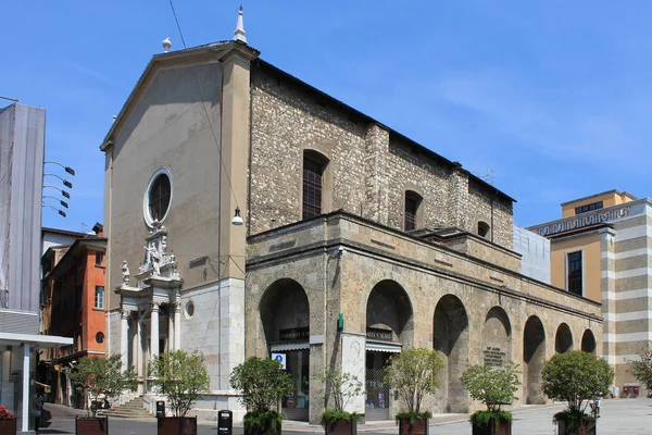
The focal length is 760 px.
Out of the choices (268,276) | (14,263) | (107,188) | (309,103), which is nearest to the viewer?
(14,263)

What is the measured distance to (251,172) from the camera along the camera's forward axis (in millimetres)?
30266

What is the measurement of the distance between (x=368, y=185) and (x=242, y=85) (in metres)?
8.44

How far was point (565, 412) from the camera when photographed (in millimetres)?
19250

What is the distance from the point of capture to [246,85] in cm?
3052

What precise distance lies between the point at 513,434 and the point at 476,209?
23836 millimetres

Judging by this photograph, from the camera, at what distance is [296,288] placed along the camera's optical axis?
28.7m

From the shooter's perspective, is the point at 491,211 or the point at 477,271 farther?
the point at 491,211

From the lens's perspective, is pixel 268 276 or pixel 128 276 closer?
pixel 268 276

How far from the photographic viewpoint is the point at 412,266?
94.2ft

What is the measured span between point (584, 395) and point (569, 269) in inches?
1482

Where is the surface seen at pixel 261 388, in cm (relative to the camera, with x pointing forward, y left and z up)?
(1962, 167, -442)

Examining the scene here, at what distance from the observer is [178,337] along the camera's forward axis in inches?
1235

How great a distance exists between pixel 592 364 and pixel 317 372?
29.9 ft

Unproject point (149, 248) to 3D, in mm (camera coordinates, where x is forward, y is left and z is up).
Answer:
(33969, 7887, -1383)

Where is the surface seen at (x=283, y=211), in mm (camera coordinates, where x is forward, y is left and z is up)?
(31359, 1770, 246)

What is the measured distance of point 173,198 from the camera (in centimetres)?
3362

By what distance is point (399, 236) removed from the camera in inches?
1123

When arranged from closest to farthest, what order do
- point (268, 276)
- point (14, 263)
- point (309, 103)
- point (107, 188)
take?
point (14, 263), point (268, 276), point (309, 103), point (107, 188)

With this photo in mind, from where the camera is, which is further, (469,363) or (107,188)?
(107,188)

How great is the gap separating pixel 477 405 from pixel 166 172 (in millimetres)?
17003

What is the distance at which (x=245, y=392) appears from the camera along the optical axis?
2008 centimetres

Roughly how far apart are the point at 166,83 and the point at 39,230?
12.8 m
